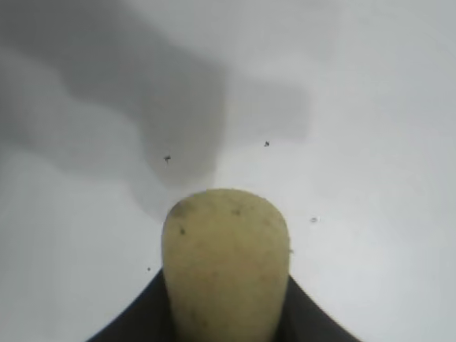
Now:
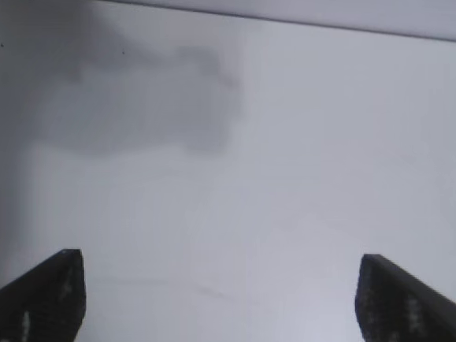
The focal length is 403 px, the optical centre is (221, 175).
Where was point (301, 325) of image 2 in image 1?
[391, 51]
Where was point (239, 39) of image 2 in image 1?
out of view
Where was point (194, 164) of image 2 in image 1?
out of view
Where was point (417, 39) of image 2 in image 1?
out of view
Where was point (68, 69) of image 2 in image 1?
out of view
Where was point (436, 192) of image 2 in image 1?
out of view
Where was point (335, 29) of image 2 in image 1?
out of view
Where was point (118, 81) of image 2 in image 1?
out of view
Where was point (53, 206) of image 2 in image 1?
out of view
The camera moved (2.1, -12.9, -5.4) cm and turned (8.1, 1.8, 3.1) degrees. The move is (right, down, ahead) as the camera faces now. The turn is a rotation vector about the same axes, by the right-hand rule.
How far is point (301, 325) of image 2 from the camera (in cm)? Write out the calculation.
Match in image 1: (391, 51)
Lens distortion: small
With the camera's turn undone = (391, 51) rotated by (-8.1, -1.8, -3.1) degrees = (366, 104)
Shift in y = 104 - 325 = -221 px
Pixels from centre = 104 - 175 = -71 px
Depth = (focal length * move down - pixels from centre * move ahead) / shift = (403 * (-12.9) - (-71) * (-5.4)) / (-221) = (-5198.7 - 383.4) / (-221) = -5582.1 / (-221) = 25.3 cm
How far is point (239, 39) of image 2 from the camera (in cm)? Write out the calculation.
Match in image 1: out of view, so can't triangulate
Depth ≈ 25.1 cm
